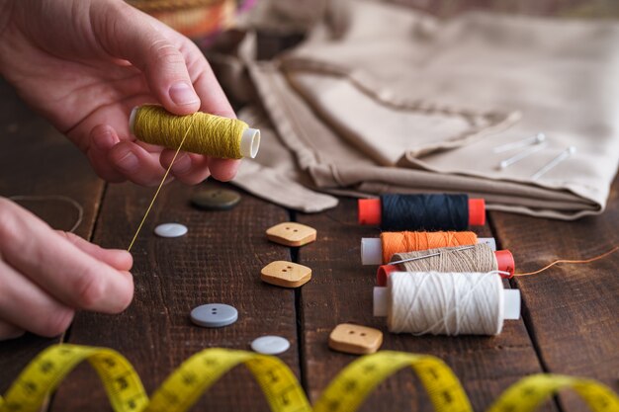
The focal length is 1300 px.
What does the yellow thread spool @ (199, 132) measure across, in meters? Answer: 0.019 meters
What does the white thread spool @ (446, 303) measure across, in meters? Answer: 0.025 meters
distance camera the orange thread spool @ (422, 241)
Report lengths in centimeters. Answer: 59.5 centimeters
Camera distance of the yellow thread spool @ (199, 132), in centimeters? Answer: 59.8 centimeters
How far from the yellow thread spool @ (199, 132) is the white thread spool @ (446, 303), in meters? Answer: 0.145 meters
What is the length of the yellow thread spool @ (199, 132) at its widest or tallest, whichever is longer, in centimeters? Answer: 6.2 centimeters
